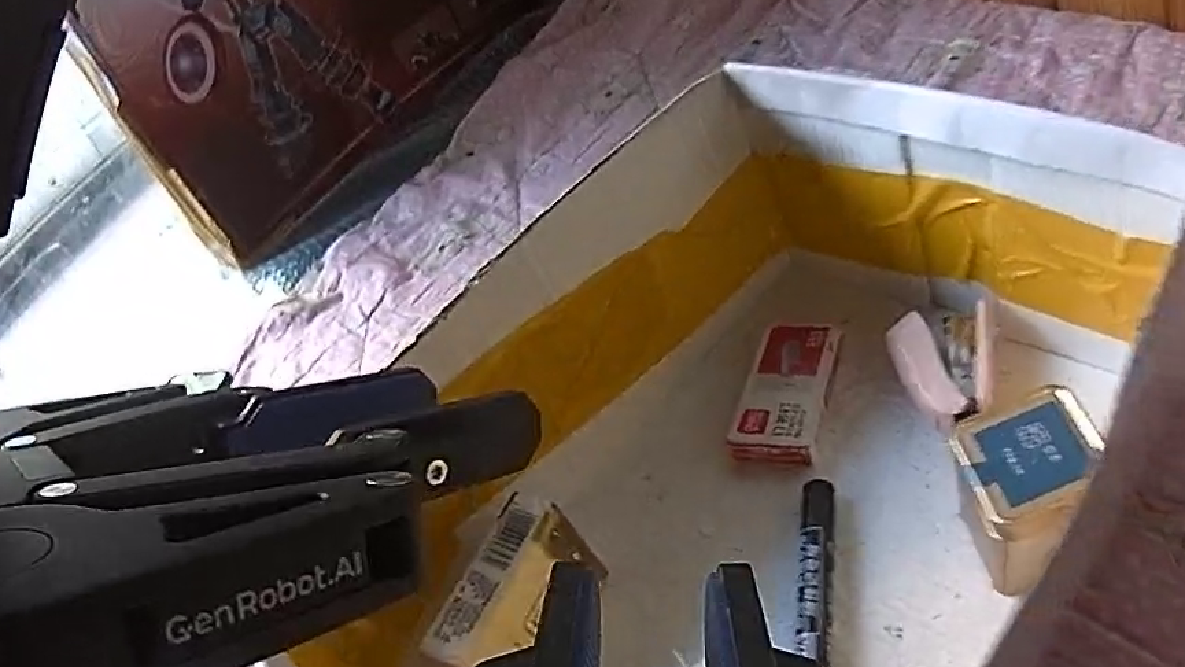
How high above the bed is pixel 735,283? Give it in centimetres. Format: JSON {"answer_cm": 1.9}
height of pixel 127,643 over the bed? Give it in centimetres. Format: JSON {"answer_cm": 23.3}
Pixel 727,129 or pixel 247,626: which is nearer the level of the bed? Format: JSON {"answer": "pixel 727,129"}
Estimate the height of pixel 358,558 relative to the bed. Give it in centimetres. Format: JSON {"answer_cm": 20.9}
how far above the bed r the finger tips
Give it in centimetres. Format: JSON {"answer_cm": 17.9}
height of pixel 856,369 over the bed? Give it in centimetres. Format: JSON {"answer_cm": 0.0}
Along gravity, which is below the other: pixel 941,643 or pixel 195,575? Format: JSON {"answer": "pixel 941,643"}
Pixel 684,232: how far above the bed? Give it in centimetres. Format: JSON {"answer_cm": 6.5}
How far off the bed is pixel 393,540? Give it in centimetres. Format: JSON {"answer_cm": 20.5}
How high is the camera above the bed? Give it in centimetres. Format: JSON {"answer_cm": 29.1}
